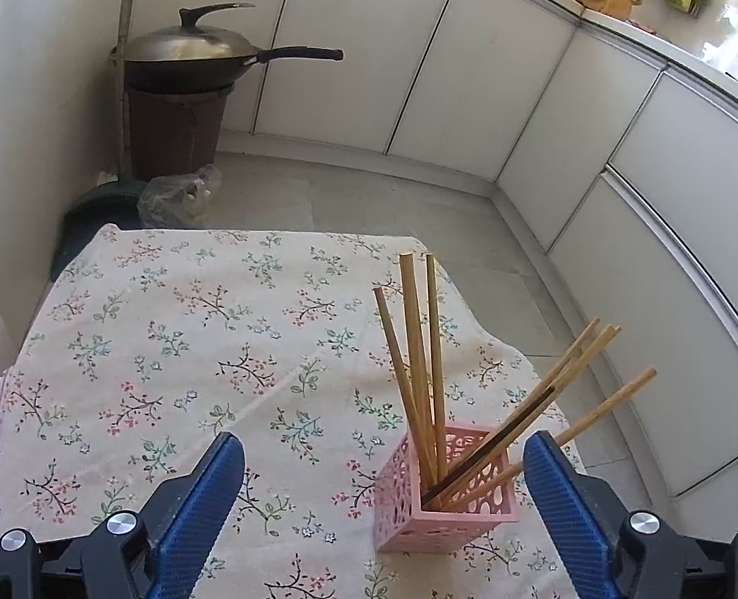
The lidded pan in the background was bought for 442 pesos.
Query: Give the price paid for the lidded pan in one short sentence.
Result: The lidded pan was bought for 442 pesos.
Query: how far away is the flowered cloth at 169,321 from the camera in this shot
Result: 38.7 cm.
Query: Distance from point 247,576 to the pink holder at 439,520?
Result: 15.3 cm.
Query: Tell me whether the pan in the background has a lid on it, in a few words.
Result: Yes, it has a lid.
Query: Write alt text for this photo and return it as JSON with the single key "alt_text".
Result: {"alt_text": "A pink openwork holder of wooden sticks on a floral cloth between two gripper fingers, with a lidded pan and white cabinets behind."}
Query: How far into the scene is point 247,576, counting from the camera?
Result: 25.2 cm.
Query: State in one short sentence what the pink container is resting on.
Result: The pink container is resting on a floral-patterned cloth.
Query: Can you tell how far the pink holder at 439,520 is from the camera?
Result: 23.1 cm.
